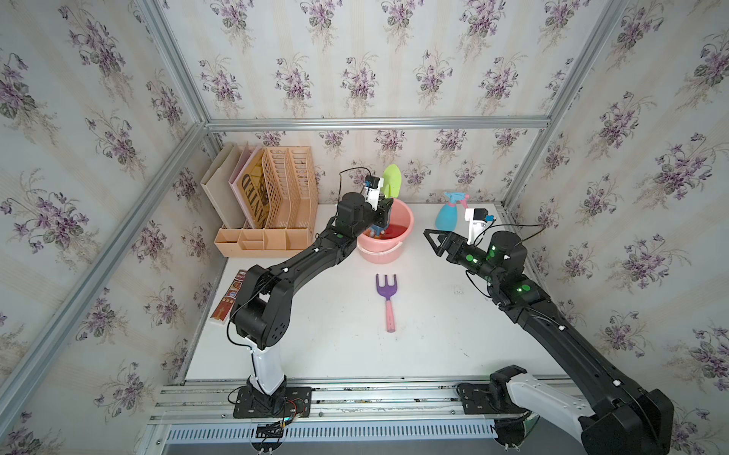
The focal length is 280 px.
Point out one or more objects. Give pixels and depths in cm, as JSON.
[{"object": "purple rake pink handle", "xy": [388, 290], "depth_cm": 95.4}, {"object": "yellow lettered book", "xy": [249, 185], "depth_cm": 94.9}, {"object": "pink folder", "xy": [248, 156], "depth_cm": 95.0}]
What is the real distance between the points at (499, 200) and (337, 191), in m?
0.743
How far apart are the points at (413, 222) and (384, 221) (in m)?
0.193
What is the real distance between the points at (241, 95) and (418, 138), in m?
0.630
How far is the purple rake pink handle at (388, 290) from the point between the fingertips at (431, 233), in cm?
31.2
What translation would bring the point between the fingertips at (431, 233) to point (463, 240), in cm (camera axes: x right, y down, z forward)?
4.8, 1.6, -10.0
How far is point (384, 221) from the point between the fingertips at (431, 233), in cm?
13.2
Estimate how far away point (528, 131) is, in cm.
102.0
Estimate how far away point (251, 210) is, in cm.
97.3
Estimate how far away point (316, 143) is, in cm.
105.9
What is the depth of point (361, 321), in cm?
90.1
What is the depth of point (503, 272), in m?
0.561
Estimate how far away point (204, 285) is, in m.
0.988
